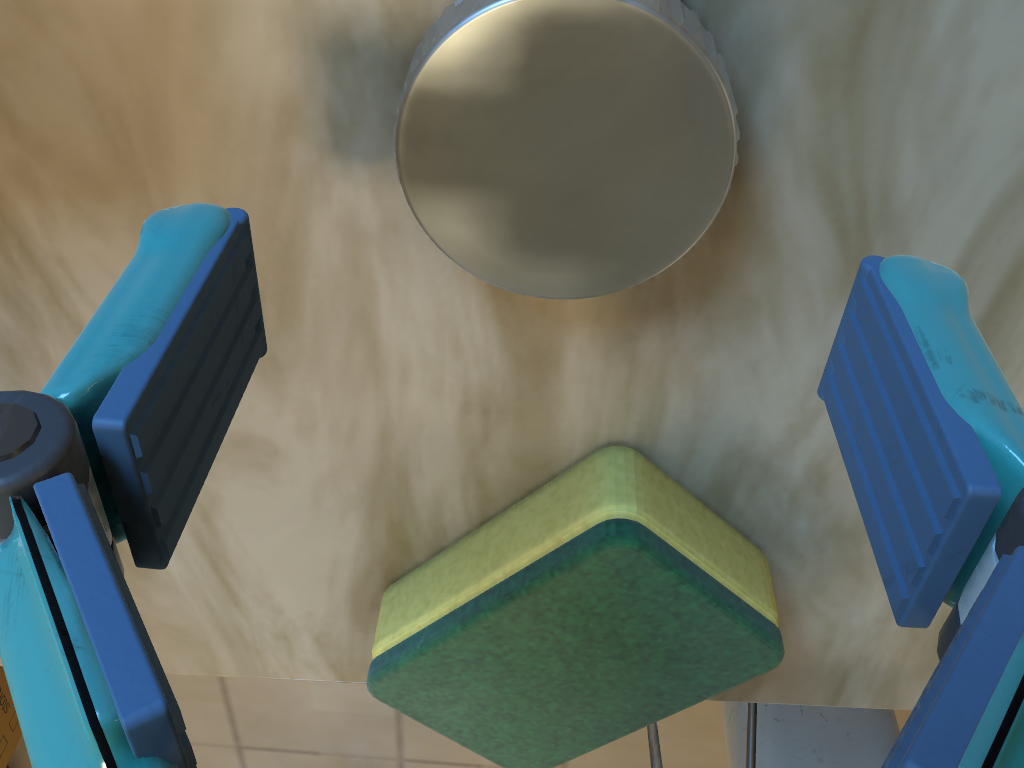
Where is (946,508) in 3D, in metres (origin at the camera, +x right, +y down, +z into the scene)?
(0.046, 0.013, 0.102)

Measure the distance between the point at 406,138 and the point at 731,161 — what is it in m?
0.058

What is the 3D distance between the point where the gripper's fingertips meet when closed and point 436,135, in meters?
0.053

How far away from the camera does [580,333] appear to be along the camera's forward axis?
0.711 feet

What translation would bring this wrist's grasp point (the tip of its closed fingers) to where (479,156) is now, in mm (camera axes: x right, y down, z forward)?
(-11, -32, 37)

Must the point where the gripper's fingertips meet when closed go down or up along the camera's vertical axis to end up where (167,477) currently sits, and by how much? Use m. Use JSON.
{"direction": "down", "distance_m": 0.019}

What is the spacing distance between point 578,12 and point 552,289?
54 millimetres

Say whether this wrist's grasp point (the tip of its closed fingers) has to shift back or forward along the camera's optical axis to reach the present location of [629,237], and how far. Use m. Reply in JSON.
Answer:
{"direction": "forward", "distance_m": 0.047}

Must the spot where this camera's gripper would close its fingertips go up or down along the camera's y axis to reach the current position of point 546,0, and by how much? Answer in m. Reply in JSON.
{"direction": "up", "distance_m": 0.053}

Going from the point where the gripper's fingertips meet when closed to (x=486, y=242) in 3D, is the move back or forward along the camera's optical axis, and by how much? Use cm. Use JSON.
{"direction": "forward", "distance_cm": 4.9}

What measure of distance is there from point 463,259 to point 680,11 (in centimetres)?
5.9

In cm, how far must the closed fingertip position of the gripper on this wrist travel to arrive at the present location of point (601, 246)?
5.3

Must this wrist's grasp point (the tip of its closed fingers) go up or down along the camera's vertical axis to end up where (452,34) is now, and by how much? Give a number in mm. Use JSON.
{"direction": "up", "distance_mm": 49}

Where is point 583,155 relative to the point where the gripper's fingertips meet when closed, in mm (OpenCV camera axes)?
(8, -32, 36)

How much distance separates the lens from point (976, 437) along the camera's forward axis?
105 millimetres

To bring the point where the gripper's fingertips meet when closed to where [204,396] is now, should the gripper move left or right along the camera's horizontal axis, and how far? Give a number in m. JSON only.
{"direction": "left", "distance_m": 0.044}

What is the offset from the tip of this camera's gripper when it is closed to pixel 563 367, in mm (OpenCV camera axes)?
(7, 5, 87)

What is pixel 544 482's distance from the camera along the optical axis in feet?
0.815

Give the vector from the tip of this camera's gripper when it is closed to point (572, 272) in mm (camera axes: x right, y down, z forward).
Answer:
(7, -13, 52)

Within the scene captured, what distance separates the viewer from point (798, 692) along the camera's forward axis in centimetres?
30.4
